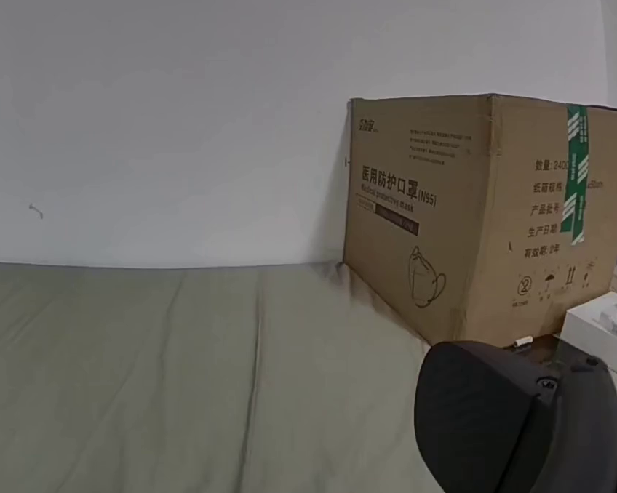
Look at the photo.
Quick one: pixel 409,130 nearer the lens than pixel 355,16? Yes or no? Yes.
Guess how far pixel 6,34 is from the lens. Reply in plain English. The camera is separated from pixel 6,34 by 802 mm.
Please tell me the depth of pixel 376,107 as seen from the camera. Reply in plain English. The range from the camera to pixel 376,107 is 1069 mm.
